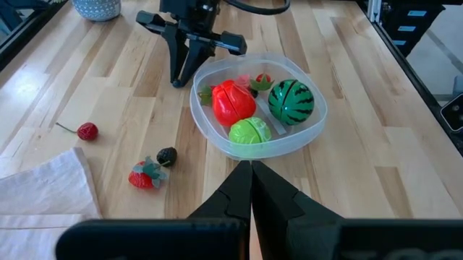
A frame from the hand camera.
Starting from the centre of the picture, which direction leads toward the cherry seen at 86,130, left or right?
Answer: left
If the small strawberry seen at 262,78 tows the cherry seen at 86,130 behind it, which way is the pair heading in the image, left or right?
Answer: right
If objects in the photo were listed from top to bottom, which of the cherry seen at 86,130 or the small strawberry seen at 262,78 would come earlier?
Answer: the small strawberry
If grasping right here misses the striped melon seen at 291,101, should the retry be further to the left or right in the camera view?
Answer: right
